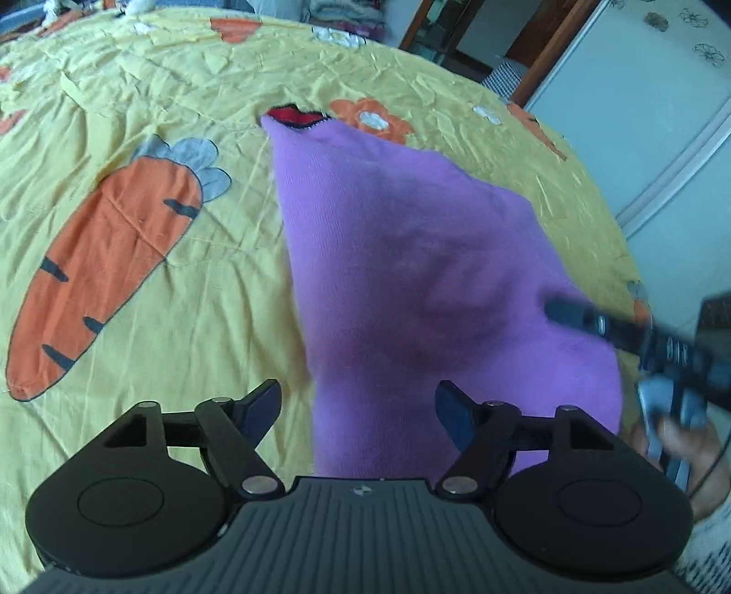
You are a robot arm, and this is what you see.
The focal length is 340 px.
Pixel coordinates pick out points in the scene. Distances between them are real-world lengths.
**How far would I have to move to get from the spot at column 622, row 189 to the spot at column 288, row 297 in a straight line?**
Around 39.7 in

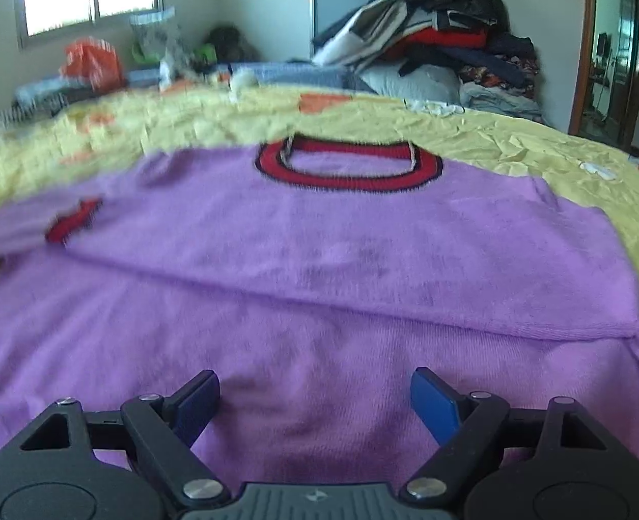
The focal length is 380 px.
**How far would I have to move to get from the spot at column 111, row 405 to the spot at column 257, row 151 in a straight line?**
Around 11.8 in

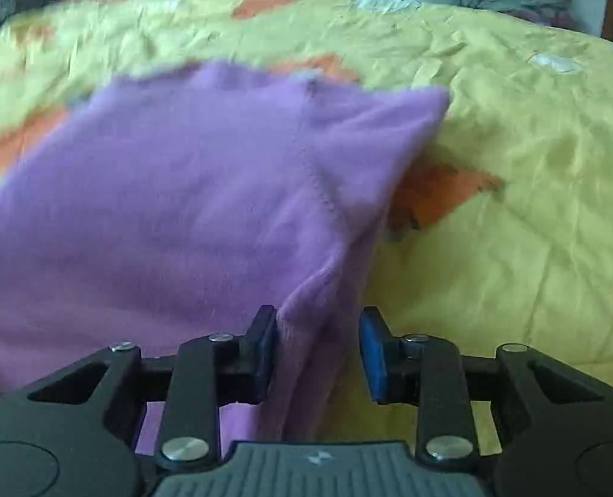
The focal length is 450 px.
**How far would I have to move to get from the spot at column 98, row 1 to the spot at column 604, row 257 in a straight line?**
Around 40.0 in

